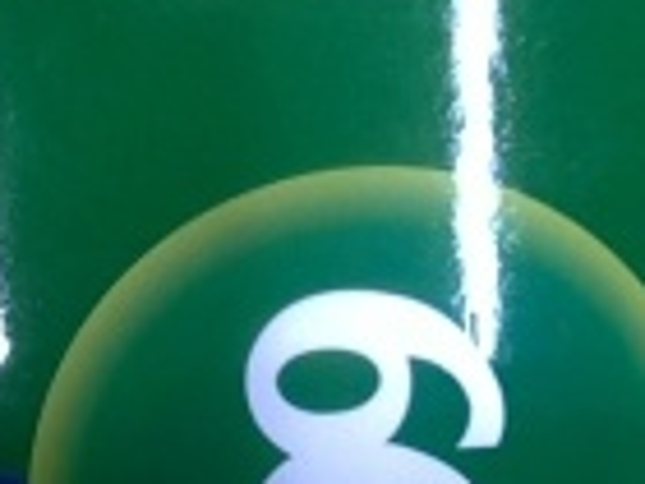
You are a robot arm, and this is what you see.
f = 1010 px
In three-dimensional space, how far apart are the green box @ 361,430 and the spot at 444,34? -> 3.0 cm
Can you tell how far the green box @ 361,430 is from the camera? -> 7.5 cm
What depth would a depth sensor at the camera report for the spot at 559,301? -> 7.7 cm
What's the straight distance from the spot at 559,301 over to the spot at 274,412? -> 2.3 cm
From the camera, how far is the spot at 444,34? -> 7.5 cm
